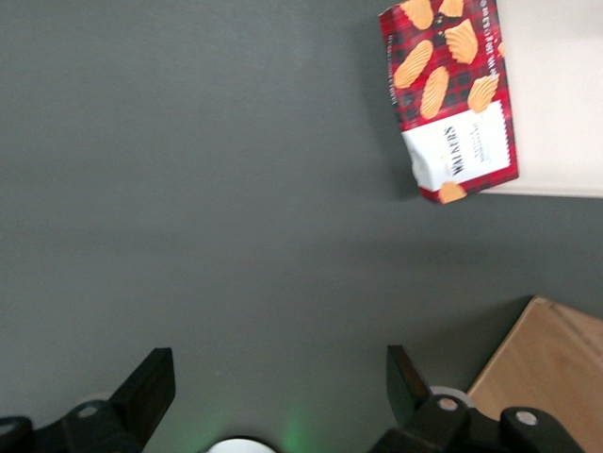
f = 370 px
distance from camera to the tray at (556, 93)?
The tray at (556, 93) has a depth from the camera of 40.6 cm.

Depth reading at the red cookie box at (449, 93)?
The depth of the red cookie box at (449, 93) is 38.1 cm.

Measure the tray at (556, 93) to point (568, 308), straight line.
The direct distance between the tray at (556, 93) and point (568, 308) works out to 29.3 cm.

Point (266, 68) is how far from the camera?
Point (266, 68) has a depth from the camera of 42.9 cm.

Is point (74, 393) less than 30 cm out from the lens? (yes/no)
No

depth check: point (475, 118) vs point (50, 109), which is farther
Between point (475, 118) and point (50, 109), the greater distance from the camera belongs to point (50, 109).

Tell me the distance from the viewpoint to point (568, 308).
Point (568, 308) has a depth from the camera of 50.7 cm.

